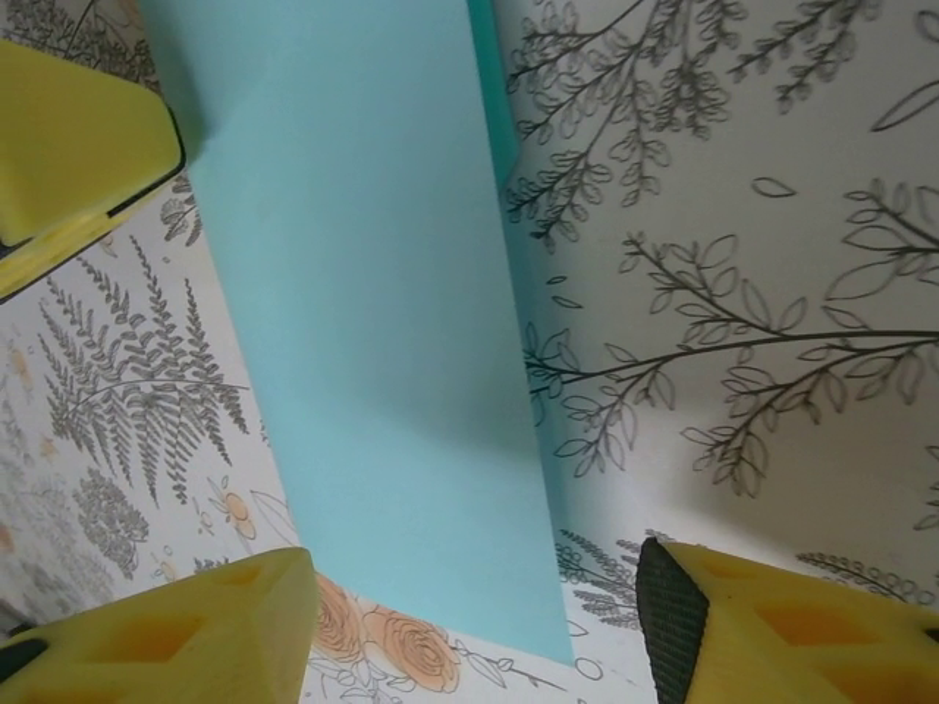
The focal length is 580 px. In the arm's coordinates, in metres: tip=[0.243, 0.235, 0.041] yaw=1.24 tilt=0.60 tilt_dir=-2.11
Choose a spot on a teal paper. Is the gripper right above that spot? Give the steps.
Teal paper: pixel (333, 121)
Where the gripper would land: (563, 484)
Offset right in the picture ≈ -0.048 m
Offset up in the picture ≈ 0.071 m
Picture right, in the arm's axes = (cos(yaw), sin(yaw)) = (cos(1.24), sin(1.24)) = (0.325, 0.946)
Picture up, in the arm's axes = (-sin(yaw), cos(yaw)) = (-0.946, 0.325)
Move = offset right × picture right + offset up × picture up = -0.048 × (0.325, 0.946) + 0.071 × (-0.946, 0.325) = (-0.083, -0.022) m
Goal = tip + move = (0.243, 0.235) + (-0.083, -0.022) = (0.160, 0.213) m
Length of the move = √((-0.083)² + (-0.022)²) = 0.086 m
Lined up (within 0.02 m)? 0.086 ≥ 0.02, so no
